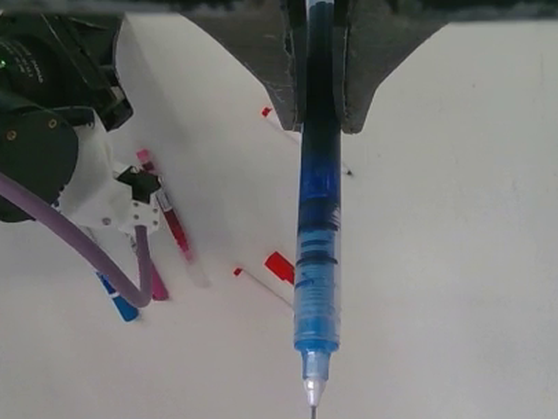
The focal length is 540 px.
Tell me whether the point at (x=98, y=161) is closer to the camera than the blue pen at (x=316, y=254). no
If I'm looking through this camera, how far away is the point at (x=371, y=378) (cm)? 51.8 cm
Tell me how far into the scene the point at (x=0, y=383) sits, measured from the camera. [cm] 70.4 cm
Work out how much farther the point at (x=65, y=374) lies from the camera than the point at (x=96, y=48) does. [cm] 27.5 cm
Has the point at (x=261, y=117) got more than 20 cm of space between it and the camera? yes
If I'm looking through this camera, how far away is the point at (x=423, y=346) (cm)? 48.3 cm
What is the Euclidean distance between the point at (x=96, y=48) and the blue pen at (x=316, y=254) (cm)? 32.6 cm
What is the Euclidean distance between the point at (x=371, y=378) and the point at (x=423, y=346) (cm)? 6.6 cm
